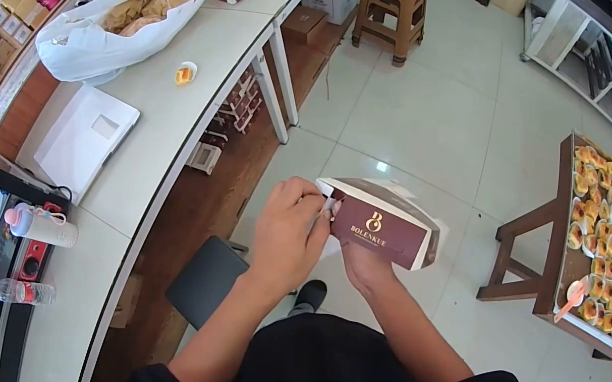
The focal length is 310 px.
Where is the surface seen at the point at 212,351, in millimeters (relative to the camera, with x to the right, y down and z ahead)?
(-101, 173, 294)

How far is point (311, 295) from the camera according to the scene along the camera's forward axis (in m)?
1.353

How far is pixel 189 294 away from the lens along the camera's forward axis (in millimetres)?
1005

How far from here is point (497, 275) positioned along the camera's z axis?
1274 millimetres

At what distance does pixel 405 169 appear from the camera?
161.8 cm

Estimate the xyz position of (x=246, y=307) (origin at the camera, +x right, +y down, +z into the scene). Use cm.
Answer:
(-6.2, 12.0, 30.1)

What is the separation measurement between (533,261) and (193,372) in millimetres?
1615

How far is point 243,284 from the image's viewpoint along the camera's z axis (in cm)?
31.7

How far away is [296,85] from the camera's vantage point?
5.859ft

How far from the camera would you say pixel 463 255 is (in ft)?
4.702

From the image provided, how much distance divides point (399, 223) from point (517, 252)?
1.364m

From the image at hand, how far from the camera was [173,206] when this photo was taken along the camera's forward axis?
1594 millimetres

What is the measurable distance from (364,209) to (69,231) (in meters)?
0.782

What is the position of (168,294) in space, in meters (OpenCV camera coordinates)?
(-0.531, 0.387, 1.062)

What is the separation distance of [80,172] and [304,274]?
815 mm

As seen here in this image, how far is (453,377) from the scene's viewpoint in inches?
12.08
